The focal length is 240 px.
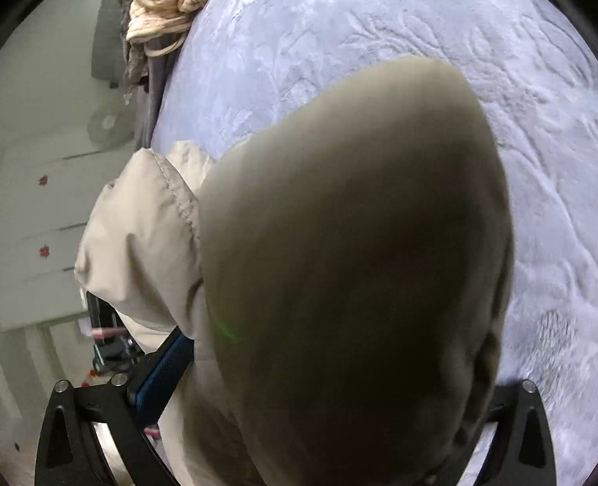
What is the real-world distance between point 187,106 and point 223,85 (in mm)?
173

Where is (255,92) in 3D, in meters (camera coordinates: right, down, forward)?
(-0.035, -0.125, 0.172)

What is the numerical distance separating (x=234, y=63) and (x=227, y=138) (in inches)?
3.40

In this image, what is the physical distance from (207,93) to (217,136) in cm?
8.6

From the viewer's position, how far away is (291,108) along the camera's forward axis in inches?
5.64

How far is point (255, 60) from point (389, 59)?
136mm

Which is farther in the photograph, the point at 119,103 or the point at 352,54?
the point at 119,103

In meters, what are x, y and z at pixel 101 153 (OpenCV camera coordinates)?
(-1.914, -0.920, 1.685)

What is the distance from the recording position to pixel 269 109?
16.1 cm

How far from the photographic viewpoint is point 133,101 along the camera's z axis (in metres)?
1.344

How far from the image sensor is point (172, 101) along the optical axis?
0.443 m

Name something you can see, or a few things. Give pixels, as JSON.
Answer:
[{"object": "lavender embossed bedspread", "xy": [380, 48]}]

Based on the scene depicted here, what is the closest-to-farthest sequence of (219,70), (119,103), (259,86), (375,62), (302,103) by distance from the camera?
(375,62), (302,103), (259,86), (219,70), (119,103)

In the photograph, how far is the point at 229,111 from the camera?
0.211 metres

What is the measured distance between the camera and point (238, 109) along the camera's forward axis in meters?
0.196

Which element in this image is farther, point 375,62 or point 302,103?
point 302,103

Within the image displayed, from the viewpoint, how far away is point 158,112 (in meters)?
0.636

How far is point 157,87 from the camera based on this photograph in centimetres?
53.1
